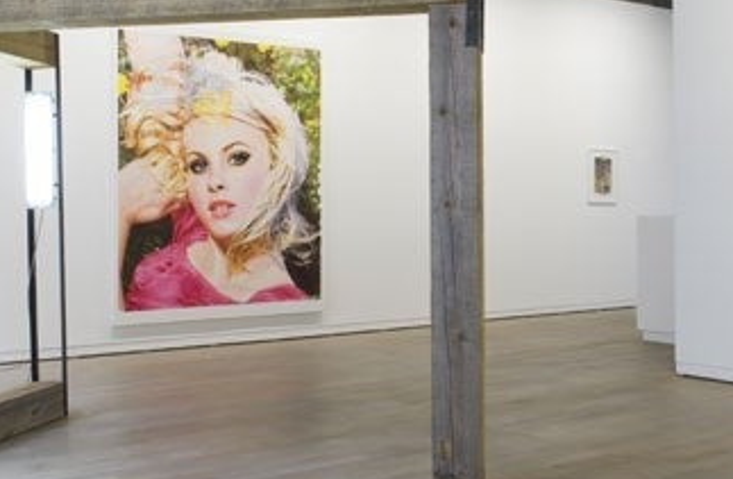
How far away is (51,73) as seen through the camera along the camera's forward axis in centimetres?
864

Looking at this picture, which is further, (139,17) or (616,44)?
(616,44)

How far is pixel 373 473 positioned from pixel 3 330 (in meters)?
5.19

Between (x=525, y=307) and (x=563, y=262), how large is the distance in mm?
852

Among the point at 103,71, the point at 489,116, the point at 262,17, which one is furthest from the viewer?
the point at 489,116

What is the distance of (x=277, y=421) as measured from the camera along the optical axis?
6.52m

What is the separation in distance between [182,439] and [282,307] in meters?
4.59

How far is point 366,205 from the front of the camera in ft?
36.9

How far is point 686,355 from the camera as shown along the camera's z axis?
7.90 m

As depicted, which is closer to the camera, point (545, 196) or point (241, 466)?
point (241, 466)

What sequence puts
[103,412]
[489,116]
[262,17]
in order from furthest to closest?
[489,116] → [103,412] → [262,17]

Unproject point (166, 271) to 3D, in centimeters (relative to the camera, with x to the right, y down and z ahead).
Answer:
(-189, 30, 994)

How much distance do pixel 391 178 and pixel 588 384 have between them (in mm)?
4408

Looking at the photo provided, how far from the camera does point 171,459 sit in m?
5.55

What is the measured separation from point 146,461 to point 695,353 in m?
4.39

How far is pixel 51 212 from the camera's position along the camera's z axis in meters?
9.17

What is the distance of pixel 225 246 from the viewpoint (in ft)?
33.6

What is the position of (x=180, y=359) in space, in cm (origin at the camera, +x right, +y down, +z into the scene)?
(-166, 107, 937)

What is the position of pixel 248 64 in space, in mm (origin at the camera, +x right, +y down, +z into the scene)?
(-1178, -1758, 10366)

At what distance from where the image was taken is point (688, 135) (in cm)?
788

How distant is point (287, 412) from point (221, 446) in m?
1.00

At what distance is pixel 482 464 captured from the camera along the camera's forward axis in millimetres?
4659

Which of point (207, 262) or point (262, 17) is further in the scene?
point (207, 262)
